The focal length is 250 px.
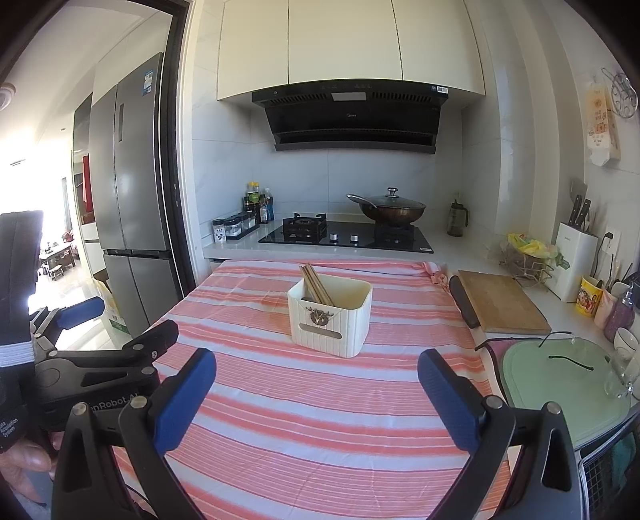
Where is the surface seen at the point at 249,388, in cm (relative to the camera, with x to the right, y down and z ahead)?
(-12.7, 21.3, 42.3)

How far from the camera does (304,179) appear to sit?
4.499 ft

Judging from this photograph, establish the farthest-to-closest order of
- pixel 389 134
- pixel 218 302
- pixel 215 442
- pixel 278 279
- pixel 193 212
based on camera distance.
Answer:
pixel 389 134 > pixel 193 212 > pixel 278 279 > pixel 218 302 > pixel 215 442

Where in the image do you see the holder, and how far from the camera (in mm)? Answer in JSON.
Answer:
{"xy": [330, 320], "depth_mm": 471}

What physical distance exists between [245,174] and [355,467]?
144.4 cm

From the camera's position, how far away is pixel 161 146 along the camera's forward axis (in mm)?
785

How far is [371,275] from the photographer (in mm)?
844

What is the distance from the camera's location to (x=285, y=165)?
4.452ft

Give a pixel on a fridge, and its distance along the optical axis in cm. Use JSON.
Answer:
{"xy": [132, 200], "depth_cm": 97.0}

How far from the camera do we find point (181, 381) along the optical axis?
0.084m

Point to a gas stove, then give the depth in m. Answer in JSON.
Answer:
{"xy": [346, 236], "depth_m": 1.096}

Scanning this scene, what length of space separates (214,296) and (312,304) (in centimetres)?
41.4

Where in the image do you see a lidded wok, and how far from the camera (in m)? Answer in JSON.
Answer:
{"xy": [392, 206], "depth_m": 0.952}

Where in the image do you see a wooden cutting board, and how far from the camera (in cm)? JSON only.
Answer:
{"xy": [502, 300], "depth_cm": 51.7}

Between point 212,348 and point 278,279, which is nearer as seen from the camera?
point 212,348

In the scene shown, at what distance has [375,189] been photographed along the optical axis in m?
1.302

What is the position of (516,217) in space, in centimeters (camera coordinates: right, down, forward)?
(81.5, -24.0, 73.0)

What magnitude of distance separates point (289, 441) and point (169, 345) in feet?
0.926

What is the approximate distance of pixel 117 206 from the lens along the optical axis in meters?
1.017

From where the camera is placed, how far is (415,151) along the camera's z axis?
3.592 ft

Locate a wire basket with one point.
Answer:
[528, 252]

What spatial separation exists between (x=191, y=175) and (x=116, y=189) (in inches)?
23.69

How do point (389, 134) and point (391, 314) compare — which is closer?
point (391, 314)
